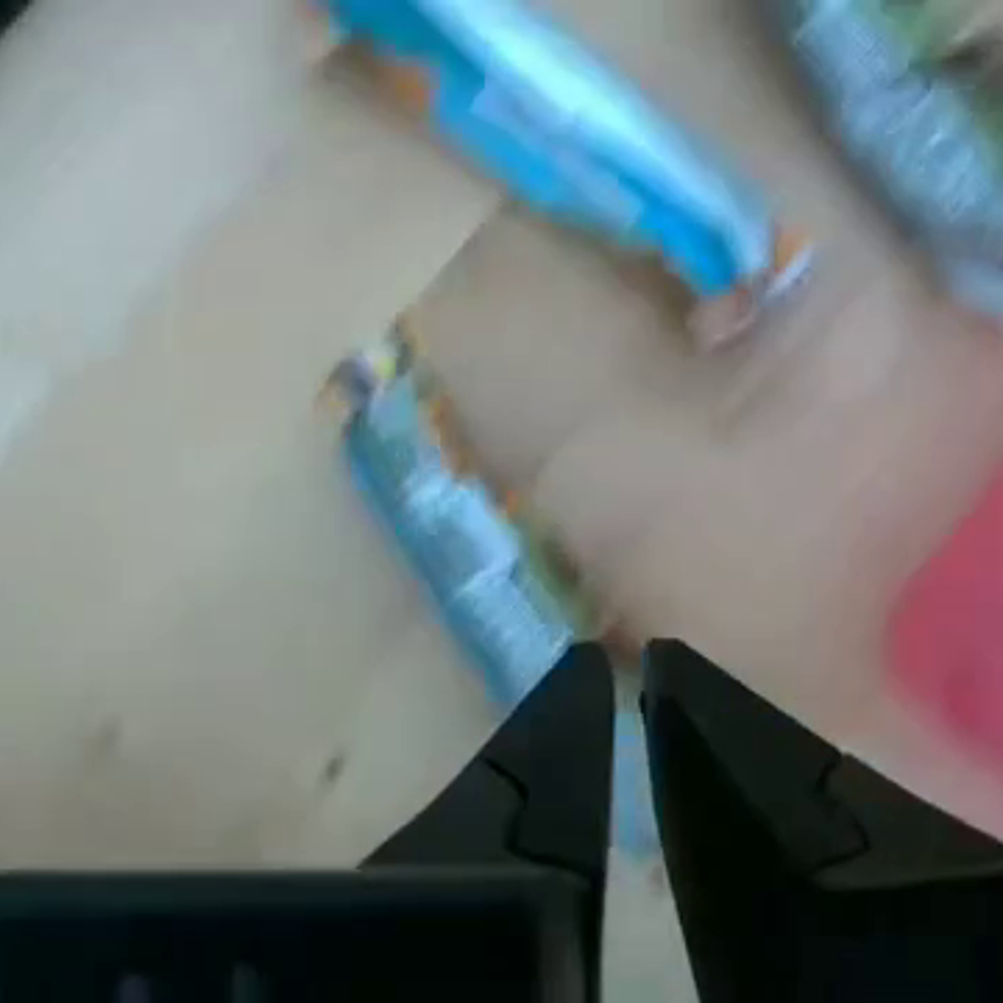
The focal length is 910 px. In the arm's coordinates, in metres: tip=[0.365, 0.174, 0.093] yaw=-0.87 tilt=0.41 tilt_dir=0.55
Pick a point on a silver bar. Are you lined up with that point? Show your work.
Silver bar: pixel (525, 619)
Where the gripper would land: (563, 624)
Offset right in the picture ≈ -0.008 m
Offset up in the picture ≈ 0.001 m
Picture right, in the arm's axes = (cos(yaw), sin(yaw)) = (cos(-0.87), sin(-0.87)) = (0.645, -0.764)
Picture up, in the arm's axes = (-sin(yaw), cos(yaw)) = (0.764, 0.645)
Move = offset right × picture right + offset up × picture up = -0.008 × (0.645, -0.764) + 0.001 × (0.764, 0.645) = (-0.004, 0.007) m
New position = tip + move = (0.365, 0.174) + (-0.004, 0.007) = (0.361, 0.181) m
Distance to move = √((-0.004)² + 0.007²) = 0.008 m
Lined up (within 0.02 m)? 0.008 < 0.02, so yes
